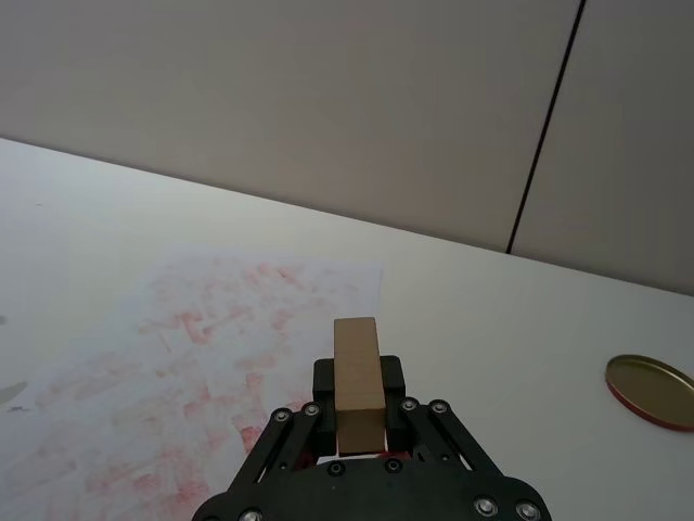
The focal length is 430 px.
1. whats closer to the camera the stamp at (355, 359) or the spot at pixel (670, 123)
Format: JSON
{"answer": "stamp at (355, 359)"}
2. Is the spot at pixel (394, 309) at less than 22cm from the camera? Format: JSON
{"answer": false}
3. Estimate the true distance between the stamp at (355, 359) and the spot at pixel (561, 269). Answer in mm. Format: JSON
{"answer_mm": 363}
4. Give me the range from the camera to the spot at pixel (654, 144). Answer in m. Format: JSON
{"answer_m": 0.395}
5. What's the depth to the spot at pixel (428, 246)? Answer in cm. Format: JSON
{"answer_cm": 46.3}
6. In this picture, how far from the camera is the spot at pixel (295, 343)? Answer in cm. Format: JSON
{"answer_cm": 31.7}
